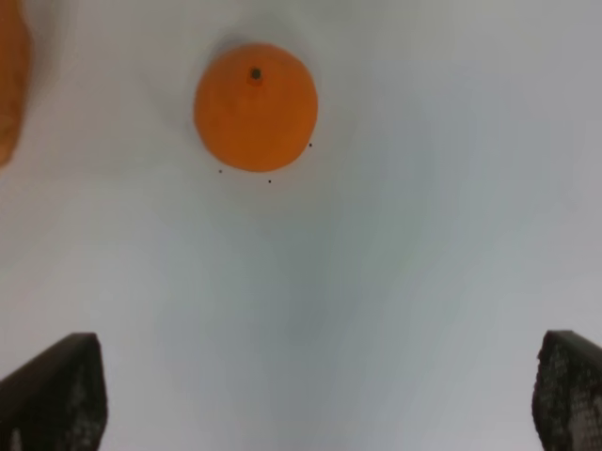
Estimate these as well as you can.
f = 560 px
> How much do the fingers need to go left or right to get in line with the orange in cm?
That's 2.9cm left.
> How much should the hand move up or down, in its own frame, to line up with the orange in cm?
Target offset 1.4cm up.
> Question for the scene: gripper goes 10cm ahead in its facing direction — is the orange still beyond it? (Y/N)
Y.
